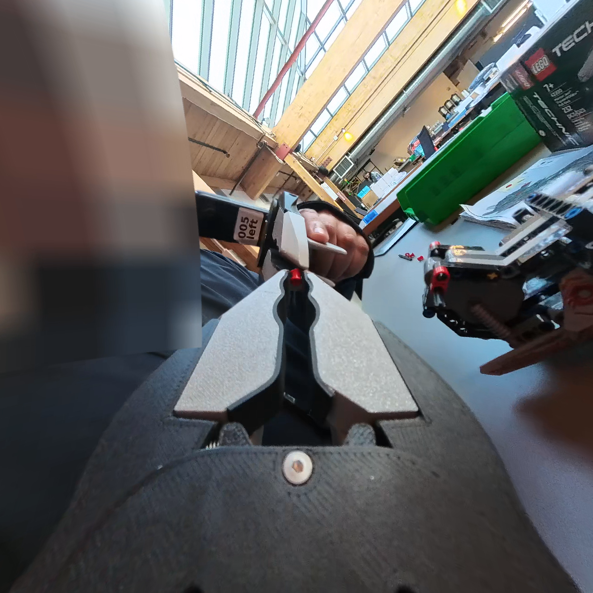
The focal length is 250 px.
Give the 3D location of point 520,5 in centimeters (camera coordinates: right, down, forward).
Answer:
(402.7, -524.4, 447.7)

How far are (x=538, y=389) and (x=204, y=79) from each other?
500.3 cm

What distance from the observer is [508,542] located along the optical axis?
4.1cm

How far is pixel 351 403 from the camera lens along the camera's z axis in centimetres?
6.6

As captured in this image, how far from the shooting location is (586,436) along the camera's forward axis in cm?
11.2

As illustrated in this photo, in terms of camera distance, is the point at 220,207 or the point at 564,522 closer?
the point at 564,522

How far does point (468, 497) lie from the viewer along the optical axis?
4.6 centimetres

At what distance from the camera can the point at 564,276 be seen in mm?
118

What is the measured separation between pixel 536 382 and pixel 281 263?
0.564ft

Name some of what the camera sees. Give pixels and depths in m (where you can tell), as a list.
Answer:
- green bin (465, 179): 0.499 m
- pin (295, 277)
- booklet (500, 205)

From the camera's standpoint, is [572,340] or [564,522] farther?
[572,340]

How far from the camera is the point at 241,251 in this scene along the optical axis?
1.17 meters

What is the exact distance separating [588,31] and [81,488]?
44.7cm

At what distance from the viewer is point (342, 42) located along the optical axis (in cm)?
431.4

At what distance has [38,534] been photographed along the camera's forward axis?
0.492 ft

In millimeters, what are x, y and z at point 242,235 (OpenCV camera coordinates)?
(-61, -70, 283)

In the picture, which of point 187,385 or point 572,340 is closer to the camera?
point 187,385

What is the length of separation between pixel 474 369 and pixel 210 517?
0.20m
